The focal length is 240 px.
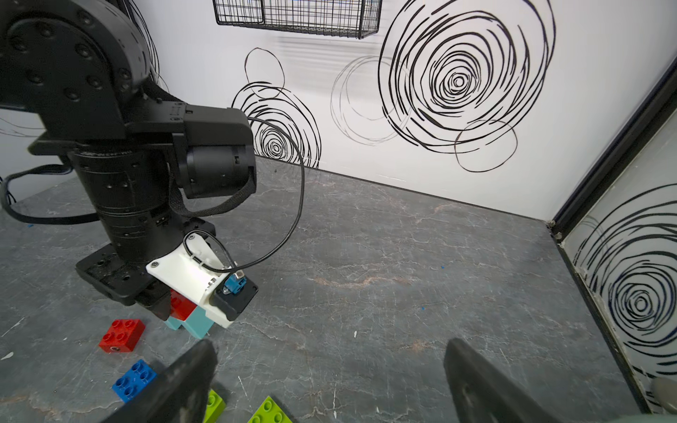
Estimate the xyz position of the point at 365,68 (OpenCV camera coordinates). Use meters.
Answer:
(0.078, -0.307, 0.548)

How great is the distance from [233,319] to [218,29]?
2.311ft

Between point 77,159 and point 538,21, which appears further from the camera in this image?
point 538,21

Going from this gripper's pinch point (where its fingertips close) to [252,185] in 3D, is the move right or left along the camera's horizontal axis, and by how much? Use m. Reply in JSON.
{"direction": "left", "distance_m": 0.072}

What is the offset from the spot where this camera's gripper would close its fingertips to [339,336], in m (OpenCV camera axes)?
(0.010, 0.112, 0.234)

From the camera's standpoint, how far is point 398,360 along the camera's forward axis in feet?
1.013

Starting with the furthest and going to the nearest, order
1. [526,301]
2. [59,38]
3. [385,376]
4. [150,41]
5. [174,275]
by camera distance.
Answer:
1. [150,41]
2. [526,301]
3. [385,376]
4. [174,275]
5. [59,38]

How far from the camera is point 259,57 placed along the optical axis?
62.3 centimetres

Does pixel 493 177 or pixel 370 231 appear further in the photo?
pixel 493 177

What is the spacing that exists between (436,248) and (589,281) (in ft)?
1.000

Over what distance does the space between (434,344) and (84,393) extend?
429 mm

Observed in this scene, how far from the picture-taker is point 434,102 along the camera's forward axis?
0.531 m

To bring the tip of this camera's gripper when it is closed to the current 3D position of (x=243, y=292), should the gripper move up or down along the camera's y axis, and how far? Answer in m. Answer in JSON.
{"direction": "down", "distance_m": 0.025}

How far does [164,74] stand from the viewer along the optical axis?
2.456 feet

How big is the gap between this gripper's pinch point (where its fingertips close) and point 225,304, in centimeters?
16.1

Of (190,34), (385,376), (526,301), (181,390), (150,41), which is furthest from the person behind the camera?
(150,41)

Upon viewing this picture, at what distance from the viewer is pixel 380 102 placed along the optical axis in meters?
0.571

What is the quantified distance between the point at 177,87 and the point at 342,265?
765 mm

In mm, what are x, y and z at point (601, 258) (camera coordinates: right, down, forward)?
(515, 85, 450)

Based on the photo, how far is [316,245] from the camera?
0.455 meters

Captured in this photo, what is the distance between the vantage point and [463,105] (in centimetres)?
51.6

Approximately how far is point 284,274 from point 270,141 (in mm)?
463

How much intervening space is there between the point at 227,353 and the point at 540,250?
0.580m

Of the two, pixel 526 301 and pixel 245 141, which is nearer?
pixel 245 141

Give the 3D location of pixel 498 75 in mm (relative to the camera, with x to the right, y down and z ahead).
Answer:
(332, -250, 470)

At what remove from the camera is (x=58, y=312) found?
1.105 ft

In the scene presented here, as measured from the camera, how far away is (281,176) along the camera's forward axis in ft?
2.092
